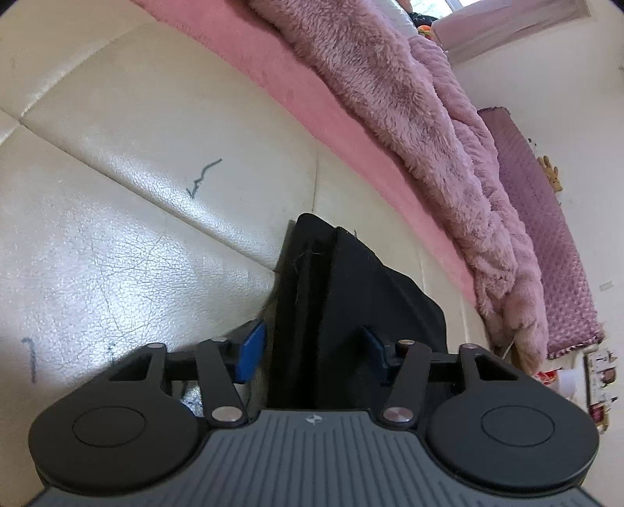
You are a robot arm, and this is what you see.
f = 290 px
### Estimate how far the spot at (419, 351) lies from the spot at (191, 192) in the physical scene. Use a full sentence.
Between the spot at (191, 192) and the spot at (419, 351), the distance is 5.4 inches.

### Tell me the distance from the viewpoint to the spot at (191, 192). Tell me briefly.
The scene depth at the spot at (191, 192) is 5.9 inches.

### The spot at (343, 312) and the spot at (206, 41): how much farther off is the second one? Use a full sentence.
The range offset of the spot at (206, 41) beyond the spot at (343, 312) is 1.3 inches.

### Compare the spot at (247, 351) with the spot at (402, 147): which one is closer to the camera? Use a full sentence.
Comparing how far the spot at (247, 351) and the spot at (402, 147) are from the camera, the nearer is the spot at (247, 351).

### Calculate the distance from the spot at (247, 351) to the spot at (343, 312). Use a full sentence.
The estimated distance from the spot at (343, 312) to the spot at (247, 351) is 2.9 inches.

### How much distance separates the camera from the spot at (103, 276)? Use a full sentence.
From the viewpoint of this photo, the spot at (103, 276) is 4.1 inches away.

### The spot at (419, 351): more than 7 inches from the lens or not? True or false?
false

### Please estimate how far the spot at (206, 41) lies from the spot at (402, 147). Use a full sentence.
The distance of the spot at (206, 41) from the spot at (402, 147) is about 11.1 inches.

